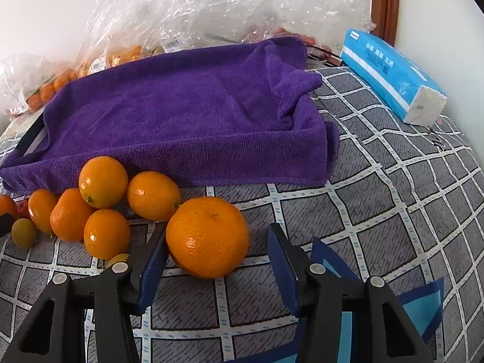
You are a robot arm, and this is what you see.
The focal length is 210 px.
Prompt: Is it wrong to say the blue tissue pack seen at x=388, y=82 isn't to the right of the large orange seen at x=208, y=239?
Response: Yes.

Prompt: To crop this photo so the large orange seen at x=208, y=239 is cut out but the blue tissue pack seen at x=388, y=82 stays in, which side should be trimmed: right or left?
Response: Left.

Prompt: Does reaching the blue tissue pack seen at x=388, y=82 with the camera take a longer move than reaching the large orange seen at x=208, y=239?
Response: Yes.

